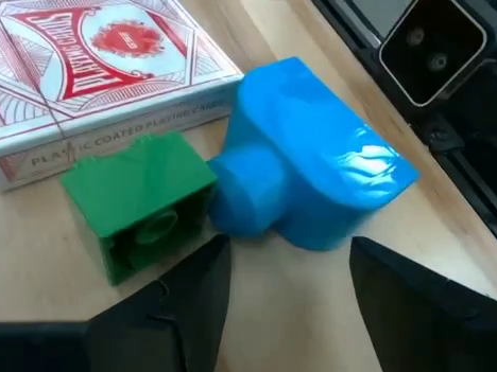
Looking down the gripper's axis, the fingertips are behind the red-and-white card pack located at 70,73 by 19 mm.
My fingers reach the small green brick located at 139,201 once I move 39 mm left, 26 mm up and 22 mm back.
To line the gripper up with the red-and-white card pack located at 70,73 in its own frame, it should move 72 mm left and 54 mm up.
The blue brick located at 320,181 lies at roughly 101 mm from the camera.
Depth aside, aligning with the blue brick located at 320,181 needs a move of 6 mm right and 24 mm up.
